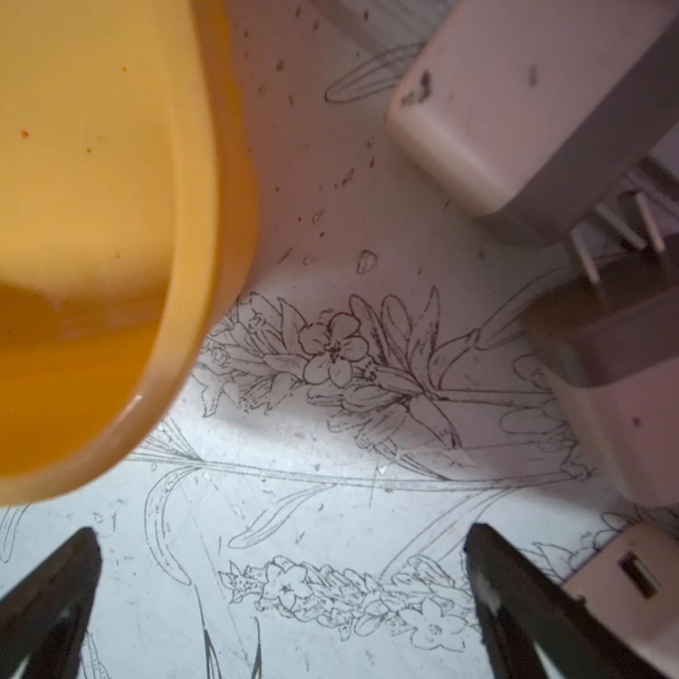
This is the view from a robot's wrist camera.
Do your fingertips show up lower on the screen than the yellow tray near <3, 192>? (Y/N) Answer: Y
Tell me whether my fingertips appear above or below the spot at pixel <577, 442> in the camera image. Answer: below
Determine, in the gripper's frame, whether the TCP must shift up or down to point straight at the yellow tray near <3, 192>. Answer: up
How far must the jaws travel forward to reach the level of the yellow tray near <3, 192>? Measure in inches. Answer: approximately 2.8 inches
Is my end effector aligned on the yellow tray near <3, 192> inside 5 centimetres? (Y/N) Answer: N
